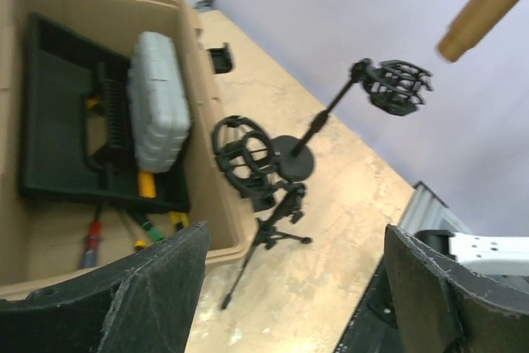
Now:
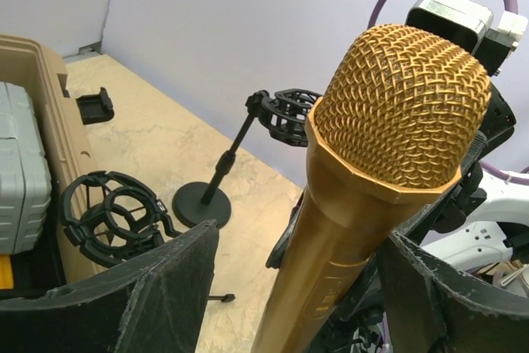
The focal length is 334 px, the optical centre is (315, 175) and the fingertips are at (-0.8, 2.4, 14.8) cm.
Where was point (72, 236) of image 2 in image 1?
[221, 163]
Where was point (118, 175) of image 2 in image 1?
[250, 121]
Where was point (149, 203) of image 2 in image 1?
[270, 147]
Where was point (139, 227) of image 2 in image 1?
[259, 165]
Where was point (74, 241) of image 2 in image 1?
[221, 168]
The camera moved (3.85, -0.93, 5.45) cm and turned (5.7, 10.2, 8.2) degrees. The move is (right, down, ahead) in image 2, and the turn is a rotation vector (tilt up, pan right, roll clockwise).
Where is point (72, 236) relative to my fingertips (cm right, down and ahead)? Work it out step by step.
Same point in image 1: (221, 163)
Lens distortion: small
With the camera's turn undone = (221, 163) rotated by (-5.7, -10.2, -8.2) degrees = (154, 216)
Shift in x = 154 - 72 = 82 px
Pixels from centre = 154 - 315 = -161 px
Depth = (focal length × move right - pixels from centre × move ahead) / shift = (334 × 3.85 - (-161) × 5.45) / 82 = (1285.9 - (-877.45)) / 82 = 2163.35 / 82 = 26.4 cm
Right of the camera ≈ -19.4 cm
Down from the camera ≈ 4.8 cm
From the fingertips = (right, down, depth) - fingertips = (-19.4, 4.8, 26.4) - (-0.8, 2.4, 14.8) = (-18.6, 2.4, 11.6) cm
Would closing now pinch that exact spot? no
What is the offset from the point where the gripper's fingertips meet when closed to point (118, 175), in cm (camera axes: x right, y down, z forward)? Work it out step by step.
Same point in image 1: (250, 121)
Lens distortion: small
With the camera's turn undone = (250, 121) rotated by (-5.7, -10.2, -8.2) degrees = (181, 167)
Shift in x = 181 - 118 = 63 px
Pixels from centre = 181 - 315 = -134 px
Depth = (focal length × move right - pixels from centre × move ahead) / shift = (334 × 3.85 - (-134) × 5.45) / 63 = (1285.9 - (-730.3)) / 63 = 2016.2 / 63 = 32.0 cm
Right of the camera ≈ -19.0 cm
Down from the camera ≈ 0.0 cm
From the fingertips = (right, down, depth) - fingertips = (-19.0, 0.0, 32.0) - (-0.8, 2.4, 14.8) = (-18.2, -2.4, 17.2) cm
Would closing now pinch that exact spot? no
